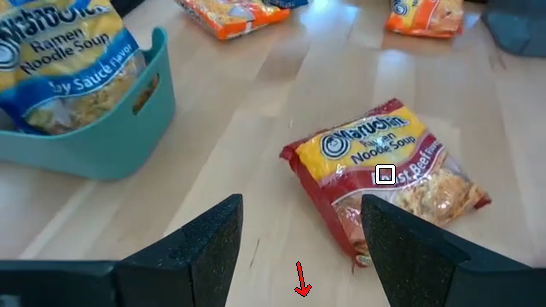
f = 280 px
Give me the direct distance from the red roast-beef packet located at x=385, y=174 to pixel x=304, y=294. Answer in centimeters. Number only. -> 10.7
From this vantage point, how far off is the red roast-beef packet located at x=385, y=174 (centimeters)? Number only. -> 21.0
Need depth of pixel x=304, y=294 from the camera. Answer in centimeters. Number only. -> 19.8
